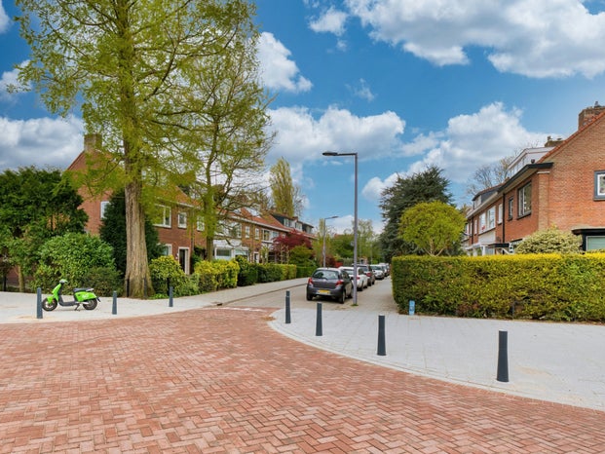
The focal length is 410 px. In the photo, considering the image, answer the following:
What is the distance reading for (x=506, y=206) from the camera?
2384cm

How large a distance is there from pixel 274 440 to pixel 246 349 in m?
4.58

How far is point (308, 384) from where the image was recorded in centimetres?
617

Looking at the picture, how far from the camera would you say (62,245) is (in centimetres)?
1847

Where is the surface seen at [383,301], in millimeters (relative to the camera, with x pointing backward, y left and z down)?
(-19325, -3810, 3511)

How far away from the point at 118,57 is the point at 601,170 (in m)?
20.3

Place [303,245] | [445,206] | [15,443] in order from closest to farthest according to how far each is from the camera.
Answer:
[15,443] → [445,206] → [303,245]

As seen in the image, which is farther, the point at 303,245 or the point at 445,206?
the point at 303,245

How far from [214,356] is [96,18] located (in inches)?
622

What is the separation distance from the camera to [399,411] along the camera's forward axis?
16.8ft

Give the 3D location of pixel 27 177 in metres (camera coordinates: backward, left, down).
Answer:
(-19.78, 13.03, -2.33)

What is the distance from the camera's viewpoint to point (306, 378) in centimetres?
650

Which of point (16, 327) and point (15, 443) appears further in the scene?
point (16, 327)

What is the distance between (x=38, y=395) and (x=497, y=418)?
5923 millimetres

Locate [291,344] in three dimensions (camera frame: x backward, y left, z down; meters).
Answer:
(-9.36, 0.24, 2.67)

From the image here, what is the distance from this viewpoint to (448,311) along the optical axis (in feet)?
45.8

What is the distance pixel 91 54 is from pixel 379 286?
22.9 m

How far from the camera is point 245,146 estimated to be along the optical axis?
2127 centimetres

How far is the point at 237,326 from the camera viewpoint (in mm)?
11707

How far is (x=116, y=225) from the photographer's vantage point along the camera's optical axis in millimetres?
21331

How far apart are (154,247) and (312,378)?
17.6m

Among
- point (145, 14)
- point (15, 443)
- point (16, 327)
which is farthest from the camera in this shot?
point (145, 14)

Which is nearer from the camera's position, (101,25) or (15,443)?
(15,443)
